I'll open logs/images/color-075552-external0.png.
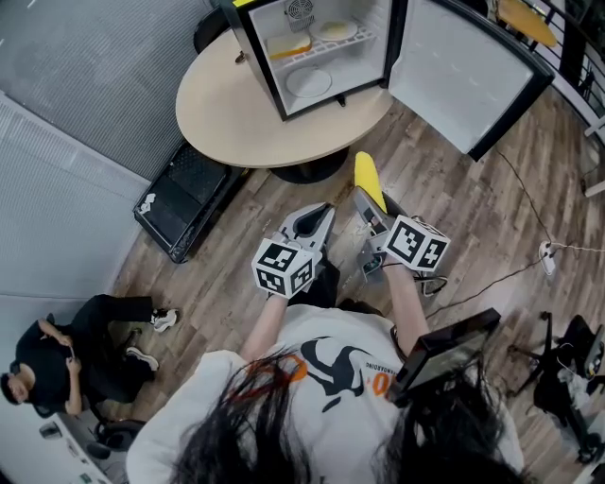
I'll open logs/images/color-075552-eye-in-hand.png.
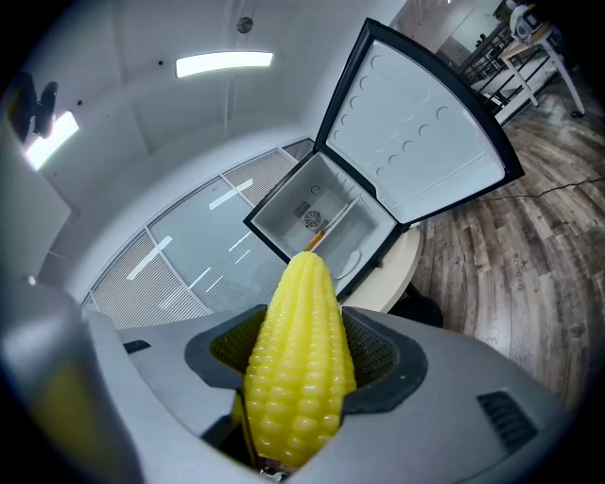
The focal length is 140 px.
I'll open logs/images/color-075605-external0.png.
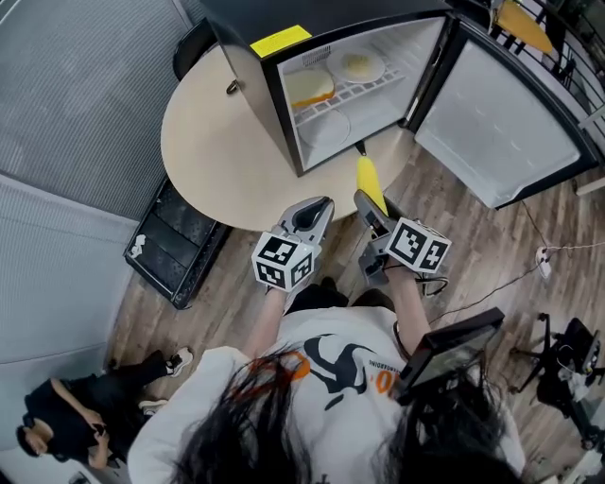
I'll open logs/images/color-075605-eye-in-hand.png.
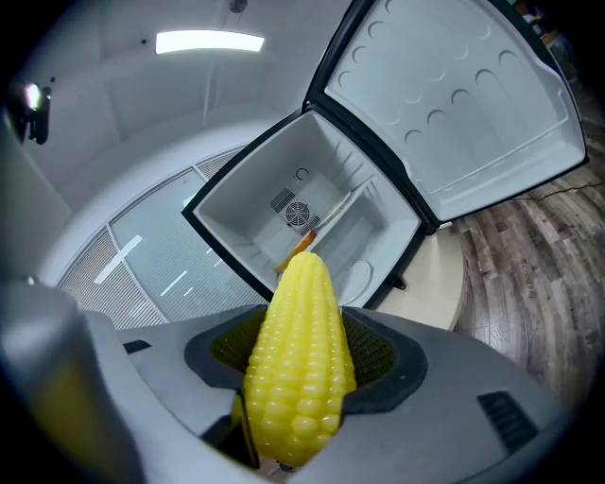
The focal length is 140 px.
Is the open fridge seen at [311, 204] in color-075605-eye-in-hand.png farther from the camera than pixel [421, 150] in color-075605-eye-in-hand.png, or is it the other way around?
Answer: The open fridge seen at [311, 204] in color-075605-eye-in-hand.png.
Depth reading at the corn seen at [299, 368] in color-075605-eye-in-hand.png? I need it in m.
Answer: 0.053 m.
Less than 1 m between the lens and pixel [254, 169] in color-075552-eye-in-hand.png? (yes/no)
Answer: No.
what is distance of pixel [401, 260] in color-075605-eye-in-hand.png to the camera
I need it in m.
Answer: 0.307 m.
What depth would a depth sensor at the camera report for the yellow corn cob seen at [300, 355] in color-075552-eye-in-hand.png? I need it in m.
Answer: 0.057 m.
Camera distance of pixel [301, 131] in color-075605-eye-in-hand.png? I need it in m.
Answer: 0.319 m.
